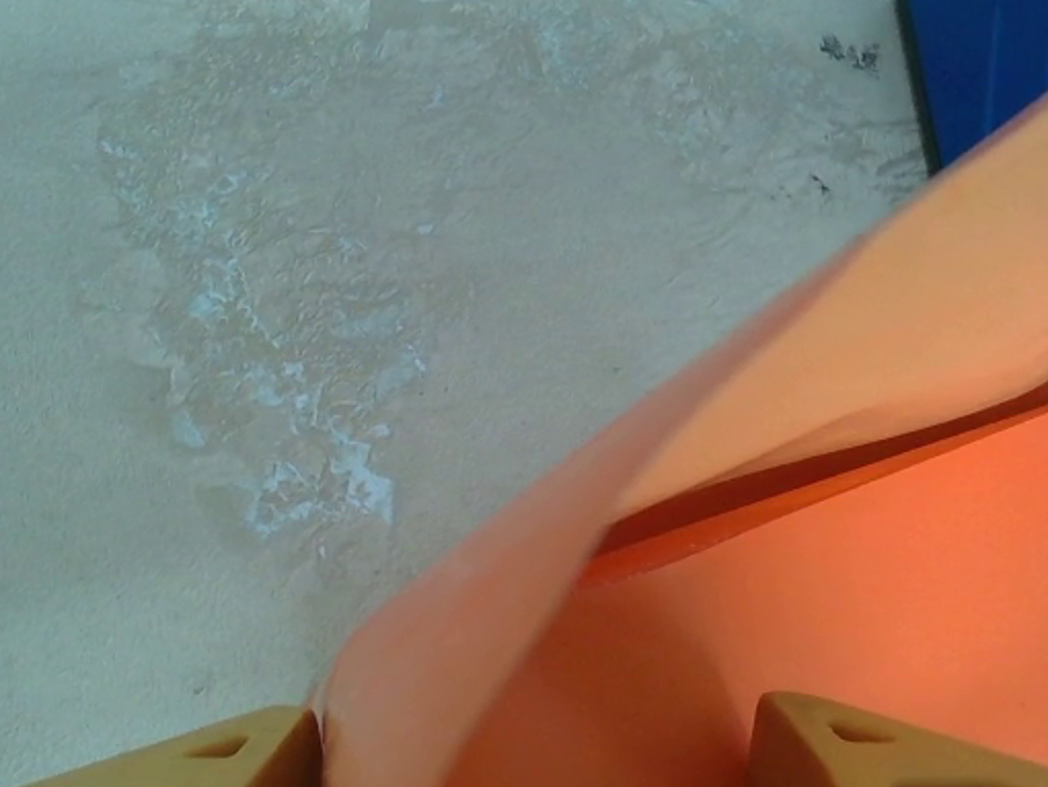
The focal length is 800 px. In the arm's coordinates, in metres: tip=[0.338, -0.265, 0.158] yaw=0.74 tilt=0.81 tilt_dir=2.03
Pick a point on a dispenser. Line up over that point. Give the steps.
Dispenser: pixel (995, 38)
Spot straight below the gripper: (531, 735)
Offset right in the image ≈ 0.212 m
Offset up in the image ≈ 0.249 m
Image right, in the arm's axes = (cos(yaw), sin(yaw)) = (cos(0.74), sin(0.74)) = (0.738, 0.674)
Image up, in the arm's axes = (-sin(yaw), cos(yaw)) = (-0.674, 0.738)
Move = offset right * image right + offset up * image up = 0.212 * (0.738, 0.674) + 0.249 * (-0.674, 0.738) = (-0.011, 0.327) m
New position = tip + move = (0.338, -0.265) + (-0.011, 0.327) = (0.327, 0.062) m
Distance to move = sqrt((-0.011)^2 + 0.327^2) = 0.327 m
Lined up before moving (within 0.02 m)? 0.327 >= 0.02, so no
